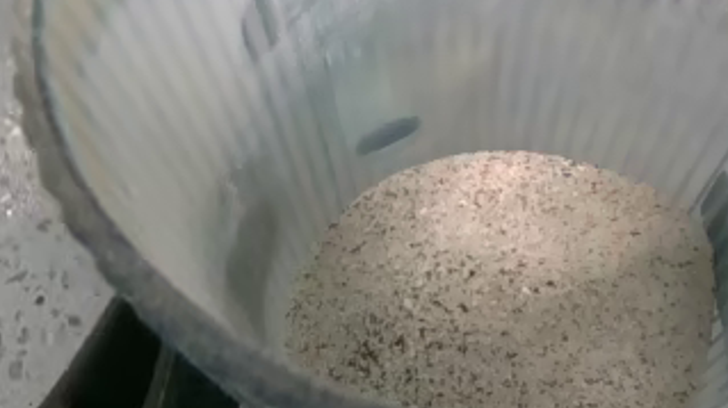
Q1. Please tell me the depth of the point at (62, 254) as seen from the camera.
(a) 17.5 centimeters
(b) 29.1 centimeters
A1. (a)

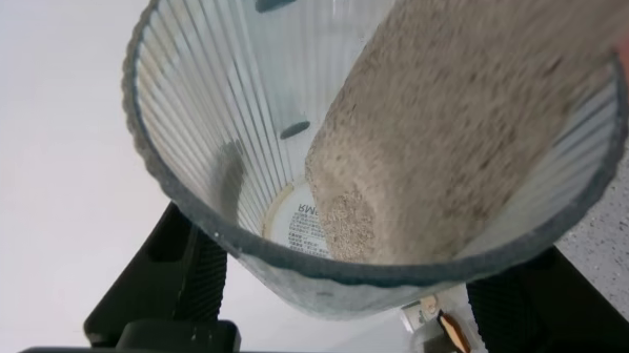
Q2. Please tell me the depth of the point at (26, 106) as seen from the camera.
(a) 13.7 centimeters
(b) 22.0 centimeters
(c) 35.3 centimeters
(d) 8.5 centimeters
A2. (c)

